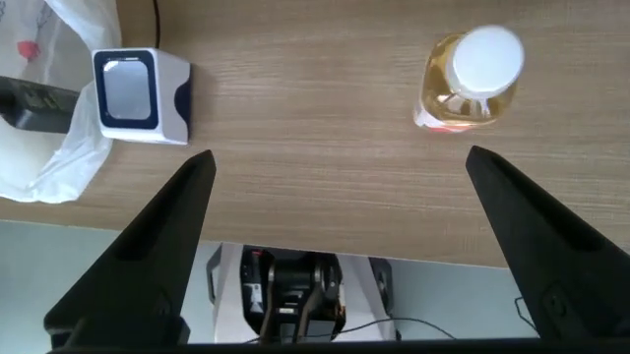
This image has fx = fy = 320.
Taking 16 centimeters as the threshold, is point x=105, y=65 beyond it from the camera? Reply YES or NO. YES
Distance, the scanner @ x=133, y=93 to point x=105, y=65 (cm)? 4.9 centimeters
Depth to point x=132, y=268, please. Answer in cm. 7.4 centimeters
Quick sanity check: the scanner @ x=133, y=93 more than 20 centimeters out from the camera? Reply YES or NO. YES
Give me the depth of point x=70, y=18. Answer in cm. 39.2 centimeters
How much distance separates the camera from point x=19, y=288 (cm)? 148.8 centimeters
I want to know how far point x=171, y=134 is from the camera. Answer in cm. 39.4 centimeters
